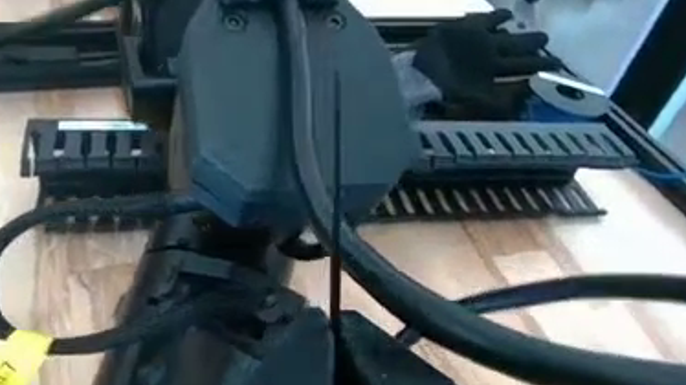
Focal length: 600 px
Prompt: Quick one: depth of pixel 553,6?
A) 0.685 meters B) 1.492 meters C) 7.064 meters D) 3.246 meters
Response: D)

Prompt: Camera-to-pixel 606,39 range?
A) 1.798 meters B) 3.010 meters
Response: B)

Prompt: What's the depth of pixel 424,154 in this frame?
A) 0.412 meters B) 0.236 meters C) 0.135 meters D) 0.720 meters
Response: A)

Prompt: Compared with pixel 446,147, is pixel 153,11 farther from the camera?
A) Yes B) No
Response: B)

